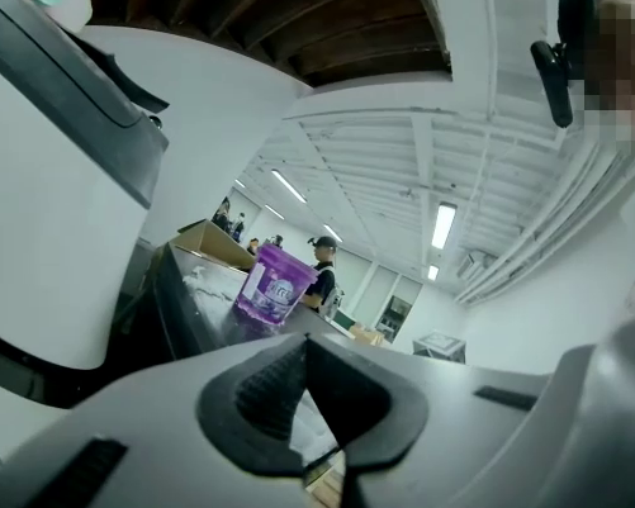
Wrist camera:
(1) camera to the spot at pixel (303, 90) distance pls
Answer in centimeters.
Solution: About 146.8 cm from the camera.
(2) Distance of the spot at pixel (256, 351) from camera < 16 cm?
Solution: yep
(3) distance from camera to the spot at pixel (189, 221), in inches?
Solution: That's 52.0 in.
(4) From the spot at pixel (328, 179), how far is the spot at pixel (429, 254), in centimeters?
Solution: roughly 245.5 cm
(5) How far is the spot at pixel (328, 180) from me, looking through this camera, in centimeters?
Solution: About 329.1 cm from the camera.
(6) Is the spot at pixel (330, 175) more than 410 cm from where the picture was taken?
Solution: nope
